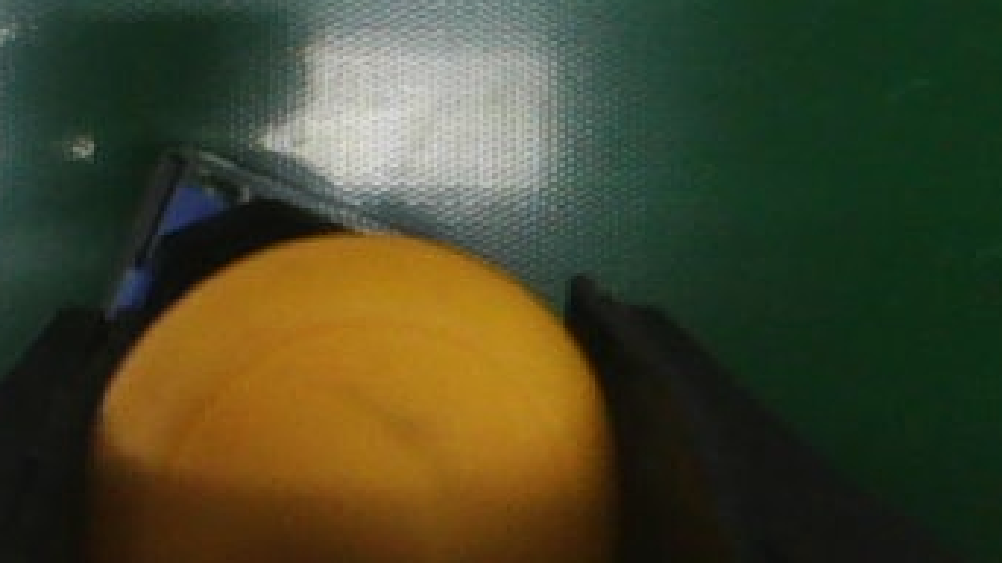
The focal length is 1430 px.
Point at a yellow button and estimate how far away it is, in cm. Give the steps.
Location: (353, 470)
Endpoints: (92, 517), (613, 517)
Size in the image = 613 - 92 = 521 px
Real size ~ 3.8 cm
Distance from the camera = focal length * real size / size in the image = 1430 * 3.8 / 521 = 10.4 cm
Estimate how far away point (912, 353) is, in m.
0.182
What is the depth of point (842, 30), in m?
0.182
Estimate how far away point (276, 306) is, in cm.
10.8
